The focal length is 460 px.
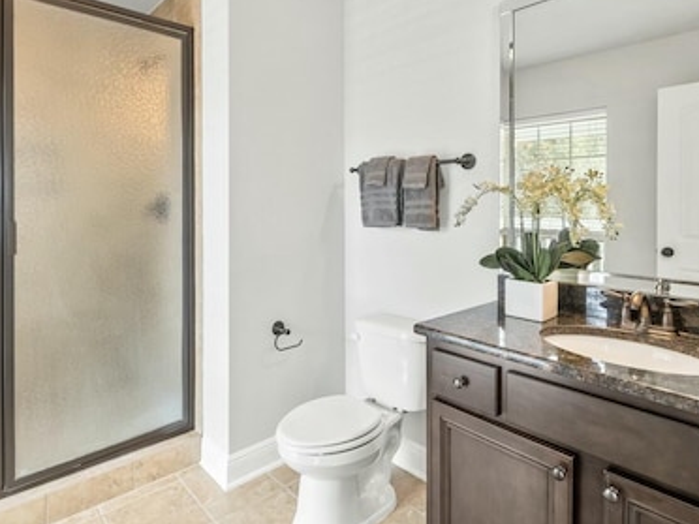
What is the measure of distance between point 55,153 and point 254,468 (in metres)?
1.68

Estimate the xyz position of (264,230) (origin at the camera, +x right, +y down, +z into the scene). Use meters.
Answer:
(-0.42, -0.17, 2.18)

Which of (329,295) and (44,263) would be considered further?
(329,295)

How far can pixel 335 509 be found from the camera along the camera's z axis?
189 cm

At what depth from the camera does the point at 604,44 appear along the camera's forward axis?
1553mm

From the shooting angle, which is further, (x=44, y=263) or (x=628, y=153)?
(x=44, y=263)

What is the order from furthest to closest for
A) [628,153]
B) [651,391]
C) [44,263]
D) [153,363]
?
[153,363]
[44,263]
[628,153]
[651,391]

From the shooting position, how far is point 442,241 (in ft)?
6.88

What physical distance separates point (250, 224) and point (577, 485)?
153 cm

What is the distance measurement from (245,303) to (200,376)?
1.64 feet

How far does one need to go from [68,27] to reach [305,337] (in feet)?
5.92

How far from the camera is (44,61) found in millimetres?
1757

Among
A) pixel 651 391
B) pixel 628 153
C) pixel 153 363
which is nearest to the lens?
pixel 651 391

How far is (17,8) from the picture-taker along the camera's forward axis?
65.7 inches

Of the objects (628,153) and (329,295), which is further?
(329,295)

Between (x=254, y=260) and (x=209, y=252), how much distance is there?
0.75 ft

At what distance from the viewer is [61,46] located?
1.80 meters

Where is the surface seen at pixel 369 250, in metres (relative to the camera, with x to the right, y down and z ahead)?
(0.09, -0.07, 2.41)

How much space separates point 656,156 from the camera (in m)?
1.49

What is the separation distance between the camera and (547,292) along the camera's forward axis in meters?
1.59

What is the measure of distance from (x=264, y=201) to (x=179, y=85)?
2.43 ft

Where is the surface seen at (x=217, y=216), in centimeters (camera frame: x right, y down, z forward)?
(-63, -22, 212)

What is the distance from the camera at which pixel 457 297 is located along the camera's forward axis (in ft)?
6.80
